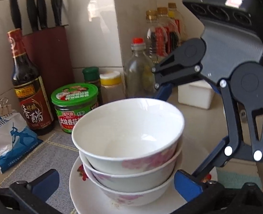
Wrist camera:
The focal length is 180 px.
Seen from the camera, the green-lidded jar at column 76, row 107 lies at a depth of 0.334 meters.
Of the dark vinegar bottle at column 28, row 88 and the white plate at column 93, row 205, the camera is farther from the dark vinegar bottle.
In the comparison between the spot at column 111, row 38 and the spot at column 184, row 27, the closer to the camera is the spot at column 111, row 38.
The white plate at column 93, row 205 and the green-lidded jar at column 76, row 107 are 0.202 meters apart.
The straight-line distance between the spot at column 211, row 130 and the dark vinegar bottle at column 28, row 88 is 0.384 meters.
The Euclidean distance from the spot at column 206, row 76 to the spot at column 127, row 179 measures 0.125 meters.
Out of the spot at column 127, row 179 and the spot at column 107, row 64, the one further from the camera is the spot at column 107, row 64.
